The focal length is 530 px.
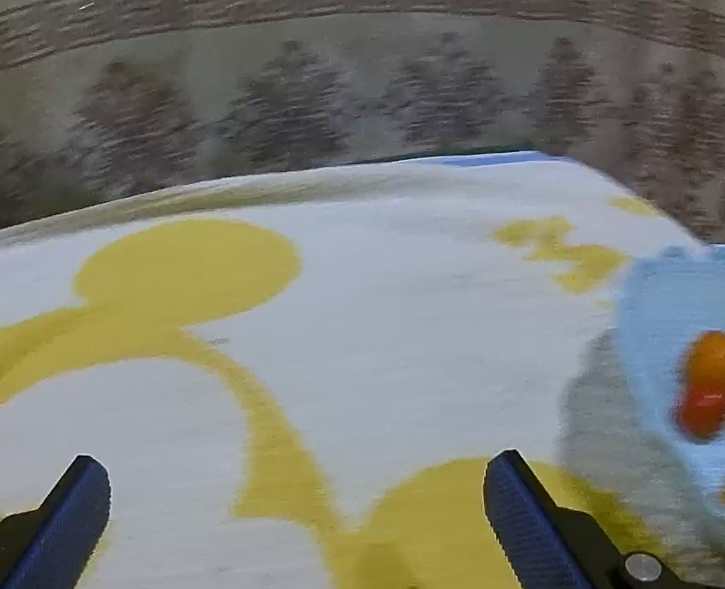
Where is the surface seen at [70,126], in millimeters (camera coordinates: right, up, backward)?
(-249, 149, -393)

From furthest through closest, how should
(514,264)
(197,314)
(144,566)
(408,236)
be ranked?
(408,236), (514,264), (197,314), (144,566)

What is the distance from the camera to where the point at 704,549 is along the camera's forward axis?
166 millimetres

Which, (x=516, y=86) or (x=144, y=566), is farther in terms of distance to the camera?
(x=516, y=86)

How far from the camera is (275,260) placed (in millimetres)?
337

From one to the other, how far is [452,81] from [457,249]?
0.25 meters

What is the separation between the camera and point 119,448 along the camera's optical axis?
212mm

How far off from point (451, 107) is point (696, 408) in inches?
15.78

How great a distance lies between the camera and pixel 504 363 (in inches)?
10.21

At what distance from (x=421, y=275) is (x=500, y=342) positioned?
0.231 ft

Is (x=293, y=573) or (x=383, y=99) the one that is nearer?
(x=293, y=573)

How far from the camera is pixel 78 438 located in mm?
213

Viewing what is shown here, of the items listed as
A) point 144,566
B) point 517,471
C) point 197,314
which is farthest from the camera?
point 197,314

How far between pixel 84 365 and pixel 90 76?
27.5cm

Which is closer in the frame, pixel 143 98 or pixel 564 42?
pixel 143 98

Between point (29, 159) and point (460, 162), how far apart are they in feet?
1.28

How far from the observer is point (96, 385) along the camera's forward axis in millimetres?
239

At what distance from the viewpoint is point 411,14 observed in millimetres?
447

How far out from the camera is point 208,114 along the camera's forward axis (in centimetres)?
44.0

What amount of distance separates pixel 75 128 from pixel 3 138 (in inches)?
2.62

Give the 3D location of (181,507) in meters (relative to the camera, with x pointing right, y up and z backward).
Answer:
(-0.071, -0.086, -0.192)

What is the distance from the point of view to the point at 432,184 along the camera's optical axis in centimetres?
40.4

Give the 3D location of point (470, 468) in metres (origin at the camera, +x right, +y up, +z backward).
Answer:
(0.047, -0.072, -0.212)
